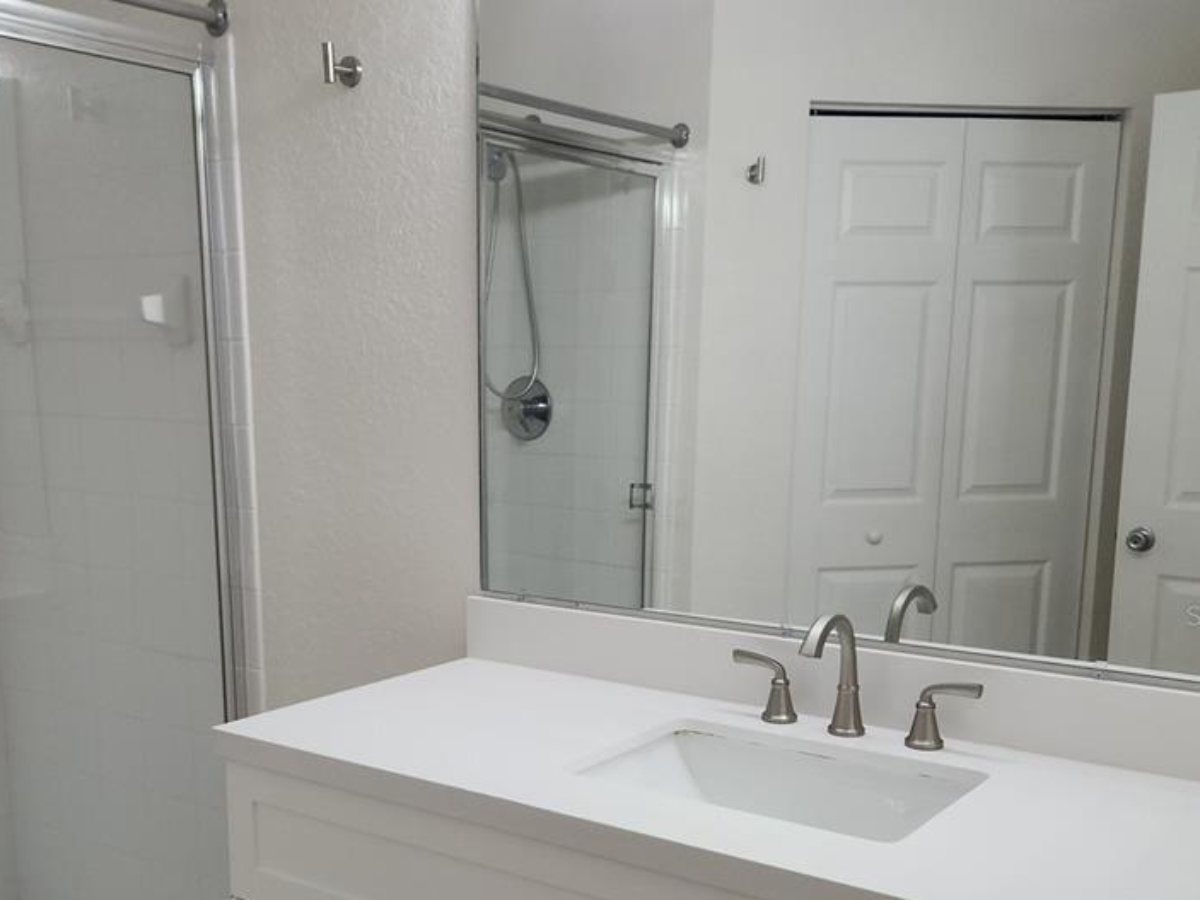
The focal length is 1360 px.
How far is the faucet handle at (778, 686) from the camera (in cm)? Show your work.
Edge pixels: (751, 649), (788, 725)
Actual span ~ 11.6 cm
Apparent span = sqrt((788 - 751)**2 + (725 - 649)**2) = 85 px
Depth = focal length * actual span / apparent span = 1360 * 11.6 / 85 = 185.6 cm
